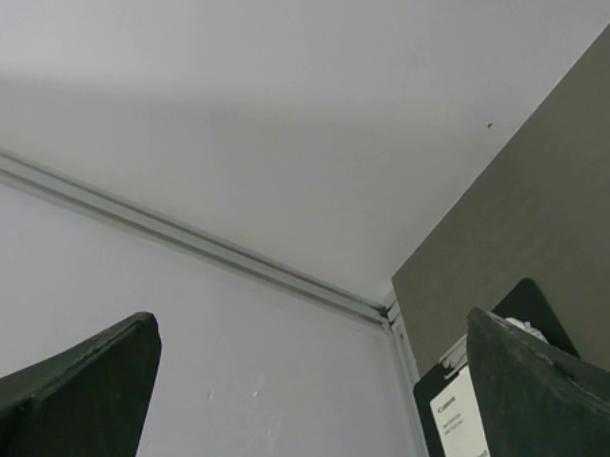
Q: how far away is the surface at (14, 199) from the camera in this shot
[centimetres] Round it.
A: 66 centimetres, roughly.
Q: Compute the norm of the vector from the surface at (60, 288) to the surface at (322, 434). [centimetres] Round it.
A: About 35 centimetres apart.
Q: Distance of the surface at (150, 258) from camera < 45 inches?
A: Yes.
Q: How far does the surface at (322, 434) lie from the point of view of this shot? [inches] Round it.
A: Somewhere near 25 inches.
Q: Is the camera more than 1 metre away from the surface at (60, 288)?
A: No.
